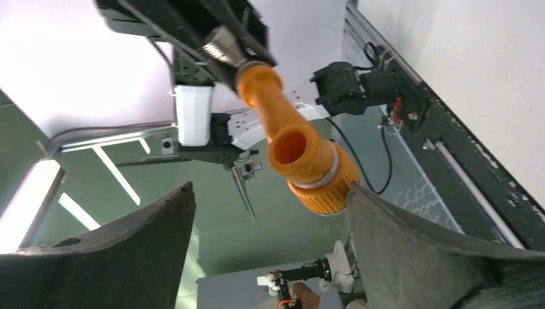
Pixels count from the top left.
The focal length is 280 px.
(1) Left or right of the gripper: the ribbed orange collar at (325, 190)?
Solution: right
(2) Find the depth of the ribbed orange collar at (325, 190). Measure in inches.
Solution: 4.7
